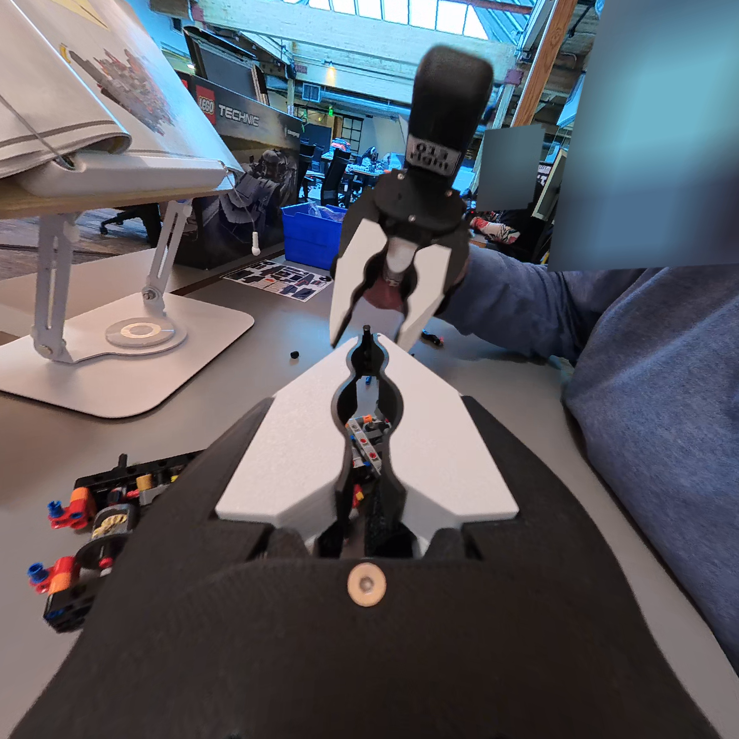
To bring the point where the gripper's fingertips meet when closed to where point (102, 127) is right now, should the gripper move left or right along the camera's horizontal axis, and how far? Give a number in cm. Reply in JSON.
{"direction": "left", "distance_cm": 16.3}

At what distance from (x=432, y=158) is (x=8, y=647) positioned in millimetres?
364

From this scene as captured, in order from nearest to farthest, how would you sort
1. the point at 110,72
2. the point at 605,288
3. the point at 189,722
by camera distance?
the point at 189,722 < the point at 110,72 < the point at 605,288

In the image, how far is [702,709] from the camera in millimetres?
171

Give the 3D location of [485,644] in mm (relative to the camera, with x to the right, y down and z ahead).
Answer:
(16, 38, 43)

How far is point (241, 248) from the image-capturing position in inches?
24.61

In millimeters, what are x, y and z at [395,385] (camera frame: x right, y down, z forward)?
(8, 5, 100)

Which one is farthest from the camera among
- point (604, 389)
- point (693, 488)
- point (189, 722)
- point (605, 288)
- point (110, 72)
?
point (605, 288)

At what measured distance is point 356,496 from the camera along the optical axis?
0.206m

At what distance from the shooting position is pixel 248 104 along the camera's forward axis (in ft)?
1.728

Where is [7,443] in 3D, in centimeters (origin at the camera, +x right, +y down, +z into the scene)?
(-25.4, 5.2, 21.7)

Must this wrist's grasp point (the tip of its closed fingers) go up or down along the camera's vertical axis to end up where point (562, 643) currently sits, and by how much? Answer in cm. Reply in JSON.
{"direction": "down", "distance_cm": 5.4}

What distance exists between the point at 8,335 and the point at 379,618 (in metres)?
0.452

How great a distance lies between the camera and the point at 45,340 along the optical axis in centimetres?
26.5

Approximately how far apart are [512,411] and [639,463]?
0.409 feet

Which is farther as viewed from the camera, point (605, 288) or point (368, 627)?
point (605, 288)

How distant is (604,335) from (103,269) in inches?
26.79

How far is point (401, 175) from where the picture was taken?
0.250m

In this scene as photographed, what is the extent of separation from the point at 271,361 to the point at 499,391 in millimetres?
289

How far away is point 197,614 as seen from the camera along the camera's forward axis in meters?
0.046

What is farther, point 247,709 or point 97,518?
point 97,518

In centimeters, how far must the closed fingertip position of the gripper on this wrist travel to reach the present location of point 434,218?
14.2

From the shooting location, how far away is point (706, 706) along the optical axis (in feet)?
0.565

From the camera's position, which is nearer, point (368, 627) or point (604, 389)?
point (368, 627)

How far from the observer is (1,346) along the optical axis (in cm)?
28.7

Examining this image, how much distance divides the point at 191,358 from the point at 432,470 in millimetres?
332

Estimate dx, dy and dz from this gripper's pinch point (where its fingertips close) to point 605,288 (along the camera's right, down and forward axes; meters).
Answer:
(0.276, -0.080, 0.211)
